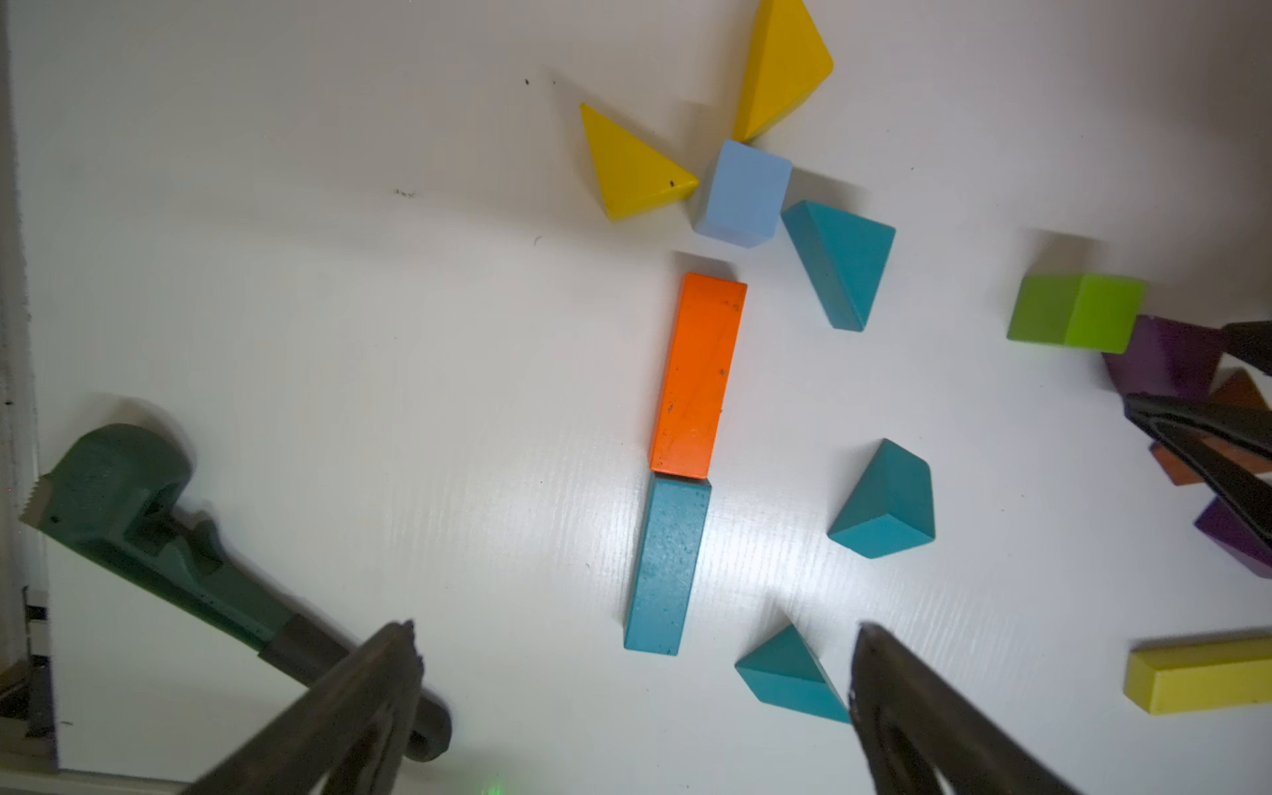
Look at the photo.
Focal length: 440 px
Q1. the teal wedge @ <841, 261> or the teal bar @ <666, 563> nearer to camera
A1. The teal wedge.

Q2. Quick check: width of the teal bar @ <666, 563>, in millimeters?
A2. Around 29 millimeters.

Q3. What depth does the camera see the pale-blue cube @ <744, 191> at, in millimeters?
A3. Around 179 millimeters.

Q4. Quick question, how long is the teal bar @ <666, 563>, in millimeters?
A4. Around 90 millimeters.

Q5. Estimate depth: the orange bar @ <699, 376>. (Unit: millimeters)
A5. Around 208 millimeters.

